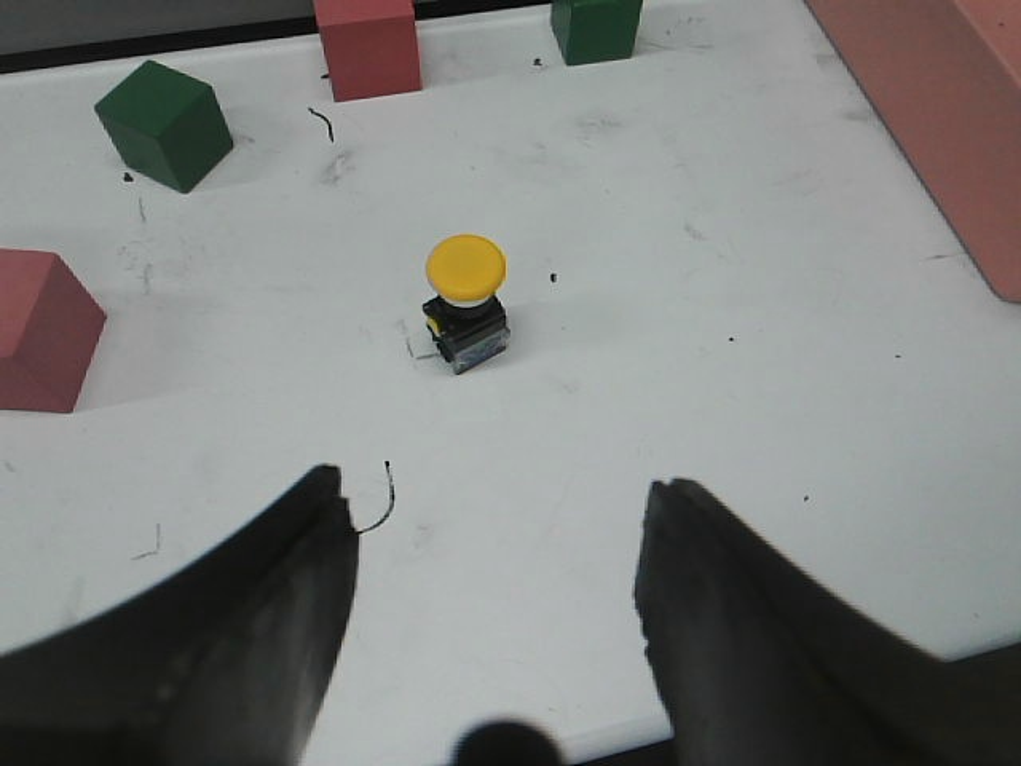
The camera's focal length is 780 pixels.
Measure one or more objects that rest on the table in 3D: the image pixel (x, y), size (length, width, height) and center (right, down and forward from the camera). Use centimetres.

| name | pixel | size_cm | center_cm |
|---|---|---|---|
| green block | [168, 125] | [5.1, 5.1, 4.9] | [-20.5, -14.9, 46.6] |

